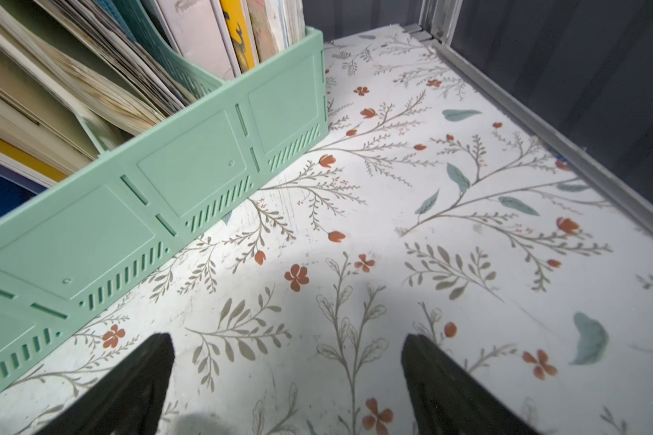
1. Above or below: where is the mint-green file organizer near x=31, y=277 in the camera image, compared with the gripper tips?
above
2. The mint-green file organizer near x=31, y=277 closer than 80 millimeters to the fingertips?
no
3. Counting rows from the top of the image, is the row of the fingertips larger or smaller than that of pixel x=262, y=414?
smaller
